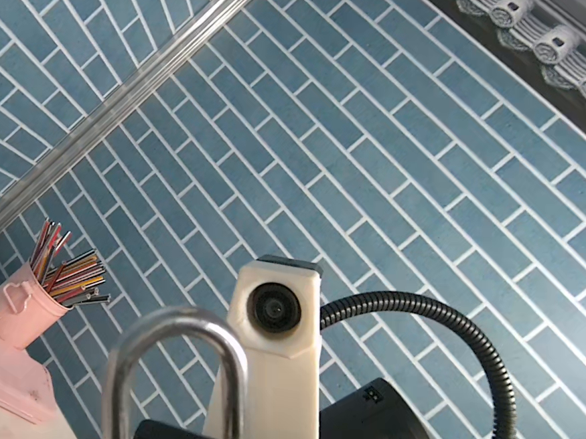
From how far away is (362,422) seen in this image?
255 mm

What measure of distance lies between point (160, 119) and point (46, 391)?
1.515ft

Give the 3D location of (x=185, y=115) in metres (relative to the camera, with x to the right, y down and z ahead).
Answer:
(-0.194, -0.169, 0.781)

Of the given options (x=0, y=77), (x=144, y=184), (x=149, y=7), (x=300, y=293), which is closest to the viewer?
(x=300, y=293)

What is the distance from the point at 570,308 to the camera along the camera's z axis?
73.4 cm

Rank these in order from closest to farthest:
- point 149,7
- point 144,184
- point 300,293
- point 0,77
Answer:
point 300,293
point 0,77
point 149,7
point 144,184

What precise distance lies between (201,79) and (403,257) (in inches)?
17.06

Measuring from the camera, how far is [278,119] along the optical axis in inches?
30.82

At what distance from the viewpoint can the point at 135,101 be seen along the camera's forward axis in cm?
77.8

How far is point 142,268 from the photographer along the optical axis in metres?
0.72

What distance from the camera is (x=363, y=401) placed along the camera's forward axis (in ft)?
0.87

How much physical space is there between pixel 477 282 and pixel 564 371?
14.7 centimetres

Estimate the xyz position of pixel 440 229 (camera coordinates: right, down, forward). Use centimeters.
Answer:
(20.4, 1.8, 75.0)

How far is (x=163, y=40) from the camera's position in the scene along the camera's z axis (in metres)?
0.77

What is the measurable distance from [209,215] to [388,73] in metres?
0.36

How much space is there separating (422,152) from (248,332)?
2.087ft

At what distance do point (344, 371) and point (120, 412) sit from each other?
2.148 ft

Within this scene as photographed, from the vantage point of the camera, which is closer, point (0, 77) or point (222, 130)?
point (0, 77)

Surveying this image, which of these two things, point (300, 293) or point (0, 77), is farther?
point (0, 77)

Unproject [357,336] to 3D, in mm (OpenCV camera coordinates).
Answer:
(87, 167, 716)

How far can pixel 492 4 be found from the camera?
0.83m

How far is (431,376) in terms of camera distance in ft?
2.32

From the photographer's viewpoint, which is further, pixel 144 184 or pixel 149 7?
pixel 144 184
